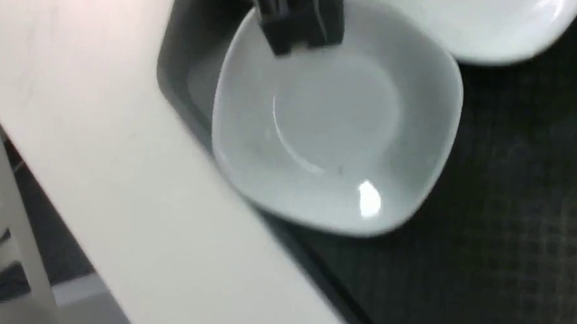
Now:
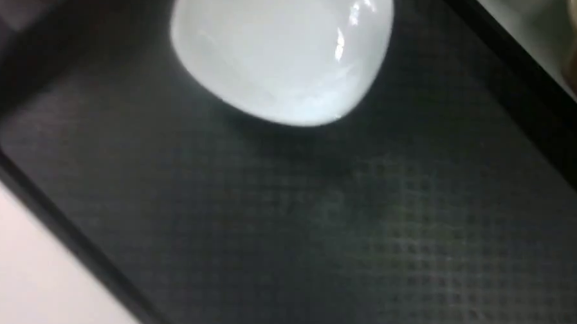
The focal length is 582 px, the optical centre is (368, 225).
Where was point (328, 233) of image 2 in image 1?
[514, 187]
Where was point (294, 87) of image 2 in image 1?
[484, 25]
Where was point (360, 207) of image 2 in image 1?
[554, 160]
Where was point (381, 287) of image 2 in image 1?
[576, 252]
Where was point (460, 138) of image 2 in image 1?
out of view
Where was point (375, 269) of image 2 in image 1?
[570, 231]
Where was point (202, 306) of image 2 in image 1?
[374, 258]
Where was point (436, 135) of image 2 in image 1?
out of view
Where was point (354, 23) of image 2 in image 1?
out of view
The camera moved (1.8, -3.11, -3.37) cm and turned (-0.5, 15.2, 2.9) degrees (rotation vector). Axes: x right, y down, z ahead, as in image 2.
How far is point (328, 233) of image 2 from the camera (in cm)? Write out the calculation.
In image 1: (514, 187)
Lens distortion: small
With the camera's turn undone = (514, 187) rotated by (0.5, -15.2, -2.9) degrees = (355, 180)
Parallax in y = 180 - 233 = -53 px
Pixels from centre = 180 - 225 = -45 px
Depth = (focal length × move down - pixels from centre × move ahead) / parallax = (582 × (-3.11) - (-45) × (-3.37)) / (-53) = (-1810.02 - 151.65) / (-53) = -1961.67 / (-53) = 37.0 cm
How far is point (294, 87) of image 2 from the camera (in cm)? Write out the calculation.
In image 1: (484, 25)
Lens distortion: small
With the camera's turn undone = (484, 25) rotated by (0.5, -15.2, -2.9) degrees = (318, 21)
Parallax in y = 21 - 87 = -66 px
Pixels from centre = 21 - 225 = -204 px
Depth = (focal length × move down - pixels from centre × move ahead) / parallax = (582 × (-3.11) - (-204) × (-3.37)) / (-66) = (-1810.02 - 687.48) / (-66) = -2497.5 / (-66) = 37.8 cm
